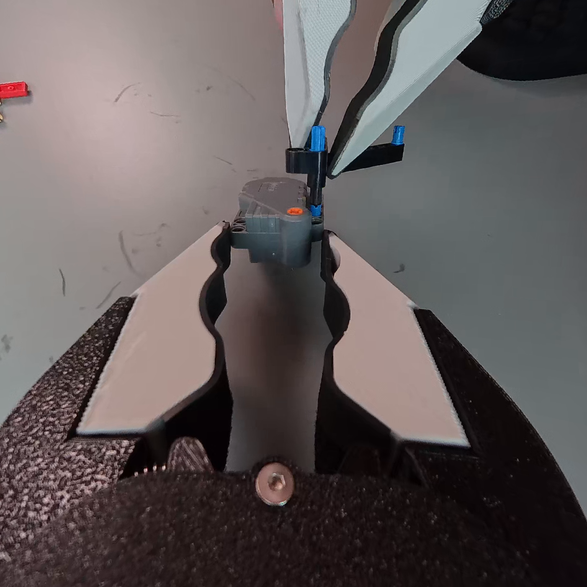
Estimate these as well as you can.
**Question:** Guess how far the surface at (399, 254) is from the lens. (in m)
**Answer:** 0.183 m

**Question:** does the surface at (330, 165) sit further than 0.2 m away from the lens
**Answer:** No

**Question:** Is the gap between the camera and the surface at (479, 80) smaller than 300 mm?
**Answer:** Yes

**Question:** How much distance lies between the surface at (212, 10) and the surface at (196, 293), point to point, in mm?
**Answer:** 241 mm

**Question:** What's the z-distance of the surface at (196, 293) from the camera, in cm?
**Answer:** 9.6 cm

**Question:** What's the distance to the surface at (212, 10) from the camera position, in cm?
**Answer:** 22.2 cm

